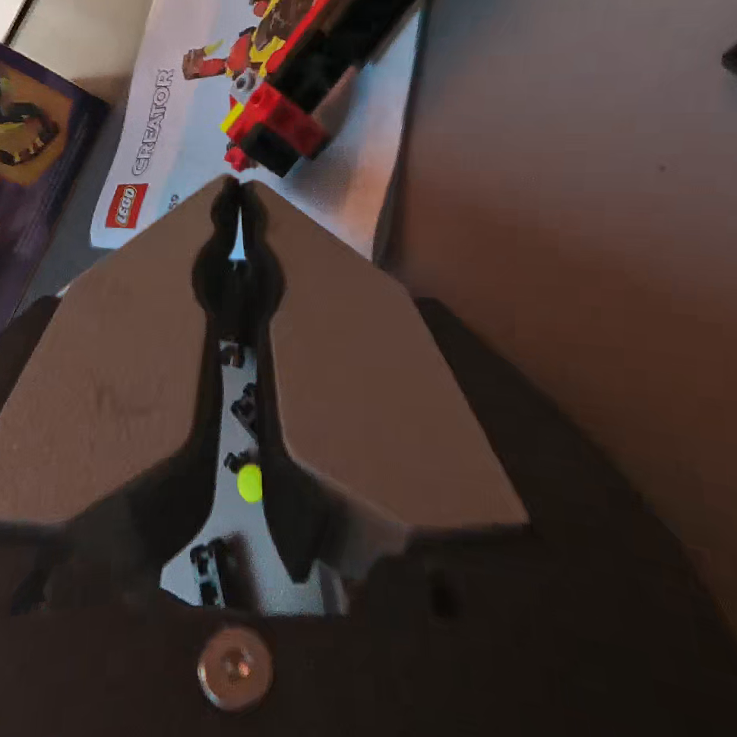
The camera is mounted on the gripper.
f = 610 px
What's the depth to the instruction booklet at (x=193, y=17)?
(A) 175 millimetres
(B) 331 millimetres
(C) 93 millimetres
A
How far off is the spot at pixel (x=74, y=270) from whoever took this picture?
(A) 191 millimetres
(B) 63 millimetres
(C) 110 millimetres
A
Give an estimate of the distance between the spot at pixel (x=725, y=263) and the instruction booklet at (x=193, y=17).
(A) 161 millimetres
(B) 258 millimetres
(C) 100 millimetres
A
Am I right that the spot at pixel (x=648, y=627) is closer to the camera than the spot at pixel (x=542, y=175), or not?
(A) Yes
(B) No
A
